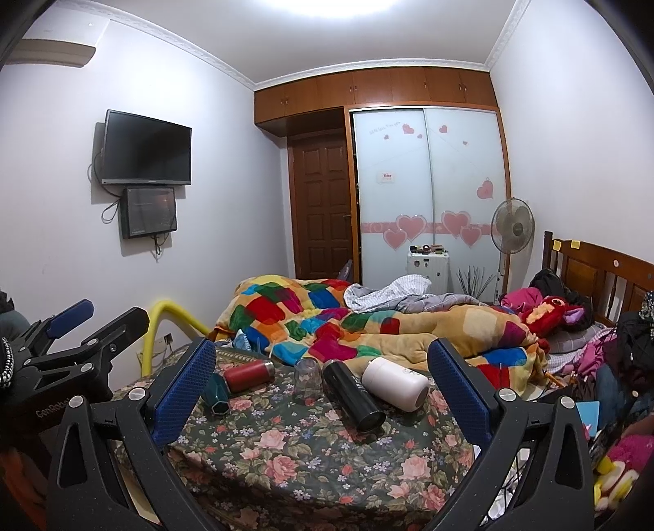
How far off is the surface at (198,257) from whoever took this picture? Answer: 5.9 feet
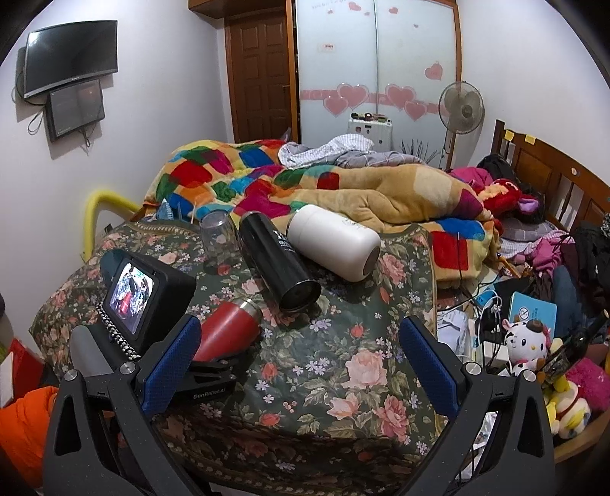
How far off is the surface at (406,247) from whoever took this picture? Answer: 1.6 feet
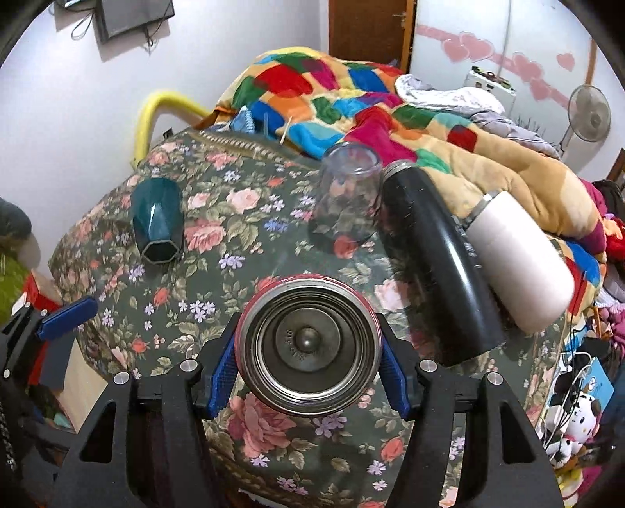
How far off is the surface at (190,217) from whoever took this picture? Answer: 1.0 feet
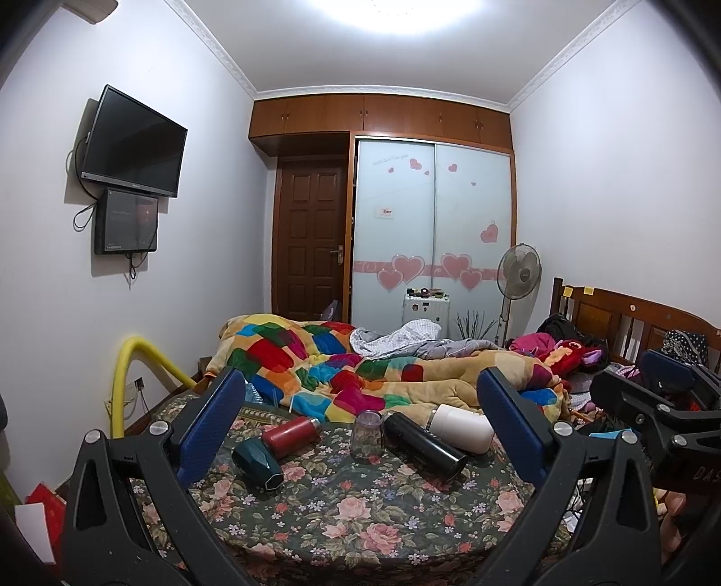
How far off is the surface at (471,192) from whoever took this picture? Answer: 7.6 feet
